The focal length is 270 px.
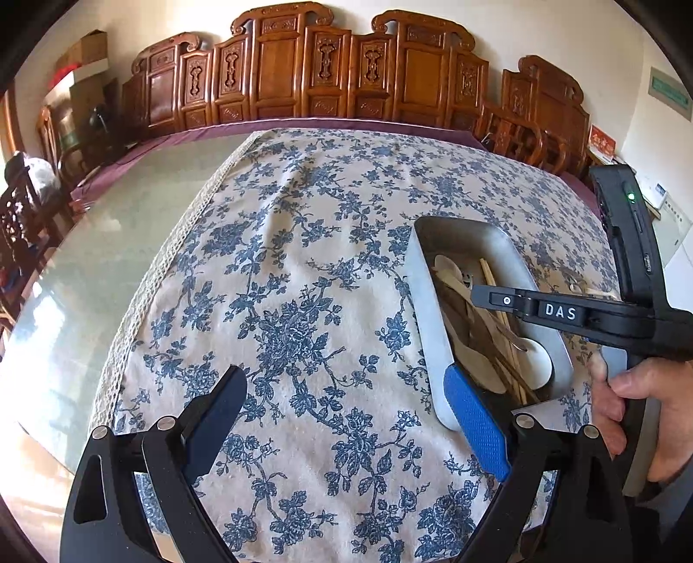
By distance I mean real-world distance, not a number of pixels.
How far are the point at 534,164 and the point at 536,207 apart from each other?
46.4cm

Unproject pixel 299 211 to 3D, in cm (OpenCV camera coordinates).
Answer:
(-6.6, -11.5, 35.4)

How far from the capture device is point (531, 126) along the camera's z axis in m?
0.647

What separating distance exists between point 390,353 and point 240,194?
0.327 metres

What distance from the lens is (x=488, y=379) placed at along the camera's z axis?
0.624 ft

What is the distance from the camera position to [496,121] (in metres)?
0.897

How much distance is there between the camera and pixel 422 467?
16.6 cm

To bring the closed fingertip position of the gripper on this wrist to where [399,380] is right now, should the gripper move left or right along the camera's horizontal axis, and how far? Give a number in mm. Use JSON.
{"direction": "right", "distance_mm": 45}

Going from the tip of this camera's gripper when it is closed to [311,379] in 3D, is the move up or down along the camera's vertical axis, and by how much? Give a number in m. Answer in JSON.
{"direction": "down", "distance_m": 0.034}

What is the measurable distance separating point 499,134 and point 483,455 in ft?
4.202

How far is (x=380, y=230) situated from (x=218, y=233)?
0.697 feet

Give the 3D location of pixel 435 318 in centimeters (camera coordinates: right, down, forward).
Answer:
(6.9, 1.8, 19.7)

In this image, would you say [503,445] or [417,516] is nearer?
[503,445]

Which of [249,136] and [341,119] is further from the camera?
[341,119]

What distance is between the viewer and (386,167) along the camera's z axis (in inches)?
18.03

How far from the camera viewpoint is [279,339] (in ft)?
0.759

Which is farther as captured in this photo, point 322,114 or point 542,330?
point 322,114

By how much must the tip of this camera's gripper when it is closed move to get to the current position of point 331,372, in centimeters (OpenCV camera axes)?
(-1.2, 2.9, 8.3)

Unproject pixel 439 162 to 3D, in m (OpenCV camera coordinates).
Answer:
(0.205, -0.291, 0.509)

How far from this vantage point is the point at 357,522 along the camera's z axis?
0.138 metres

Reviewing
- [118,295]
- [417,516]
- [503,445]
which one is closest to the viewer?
[503,445]

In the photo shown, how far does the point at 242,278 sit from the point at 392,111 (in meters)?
1.224

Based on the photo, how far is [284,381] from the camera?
0.675 ft

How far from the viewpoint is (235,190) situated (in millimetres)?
390

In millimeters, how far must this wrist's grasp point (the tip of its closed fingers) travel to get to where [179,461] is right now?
91

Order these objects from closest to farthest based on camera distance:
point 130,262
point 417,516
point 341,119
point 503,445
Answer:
point 503,445 < point 417,516 < point 130,262 < point 341,119

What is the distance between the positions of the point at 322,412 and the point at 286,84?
1388 mm
